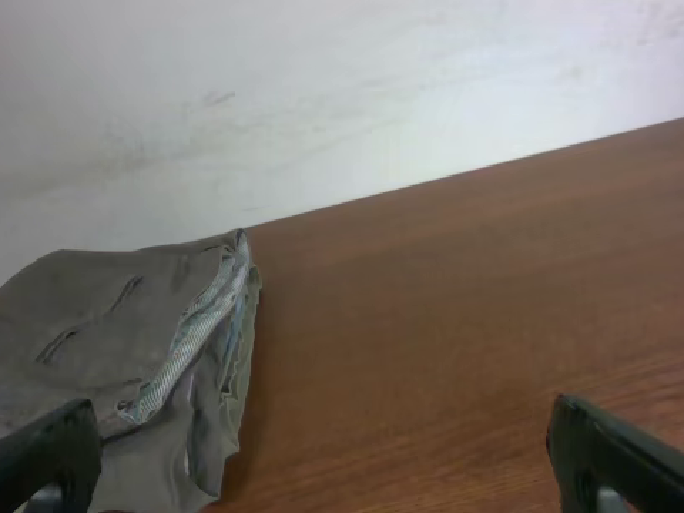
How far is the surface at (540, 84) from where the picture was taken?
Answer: 0.605 meters
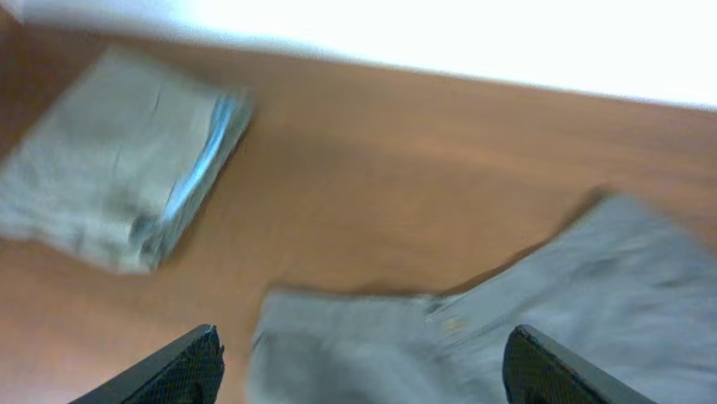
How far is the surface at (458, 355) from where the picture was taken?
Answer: 0.371 meters
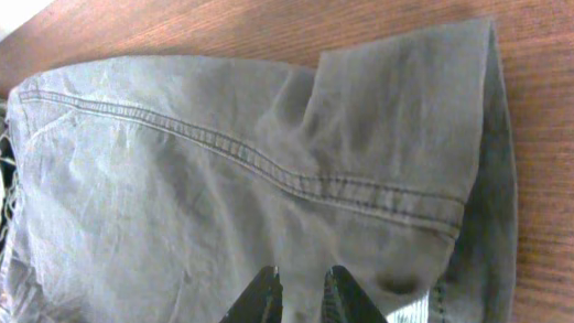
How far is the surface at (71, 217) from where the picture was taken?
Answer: 0.315 meters
